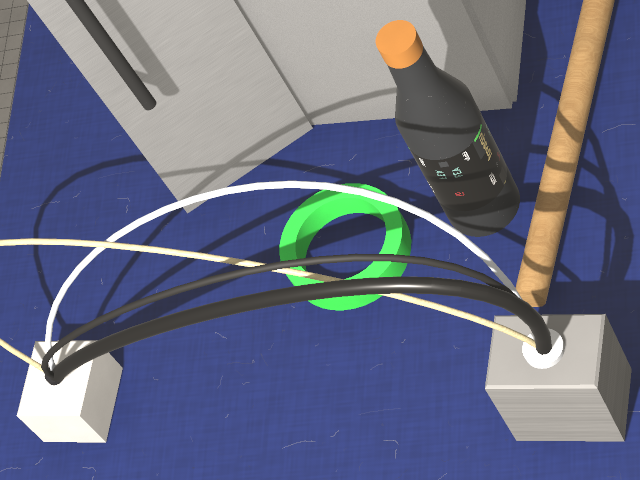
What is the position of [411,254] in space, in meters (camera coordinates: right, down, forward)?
(0.073, 0.011, 1.669)

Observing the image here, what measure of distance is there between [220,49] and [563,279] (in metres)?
0.321

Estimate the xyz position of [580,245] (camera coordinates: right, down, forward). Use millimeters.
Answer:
(201, 4, 1621)

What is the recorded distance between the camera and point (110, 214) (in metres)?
1.792

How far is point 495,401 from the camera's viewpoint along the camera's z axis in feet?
4.915

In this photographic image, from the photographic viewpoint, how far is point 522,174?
1.672 meters

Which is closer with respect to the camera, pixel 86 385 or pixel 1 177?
pixel 86 385

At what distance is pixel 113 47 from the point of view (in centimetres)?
154.0

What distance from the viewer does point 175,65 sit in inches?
64.33

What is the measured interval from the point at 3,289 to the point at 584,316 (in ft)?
1.803

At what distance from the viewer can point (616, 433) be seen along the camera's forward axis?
59.58 inches

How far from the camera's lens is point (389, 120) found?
1743mm

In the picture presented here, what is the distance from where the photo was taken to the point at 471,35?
1.626 metres

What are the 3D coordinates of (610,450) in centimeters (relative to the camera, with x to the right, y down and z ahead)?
(21.0, 15.2, 152.6)

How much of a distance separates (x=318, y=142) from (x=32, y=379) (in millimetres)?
310

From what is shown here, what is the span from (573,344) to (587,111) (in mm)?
260

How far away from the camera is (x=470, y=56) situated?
1.651m

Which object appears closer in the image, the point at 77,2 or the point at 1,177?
the point at 77,2

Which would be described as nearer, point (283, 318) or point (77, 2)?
point (77, 2)

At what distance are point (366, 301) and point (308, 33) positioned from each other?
8.47 inches

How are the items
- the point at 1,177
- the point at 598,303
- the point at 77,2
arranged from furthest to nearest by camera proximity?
the point at 1,177
the point at 598,303
the point at 77,2

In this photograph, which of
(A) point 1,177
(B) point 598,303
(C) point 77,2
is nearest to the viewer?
(C) point 77,2

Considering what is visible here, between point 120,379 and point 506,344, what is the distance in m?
0.363
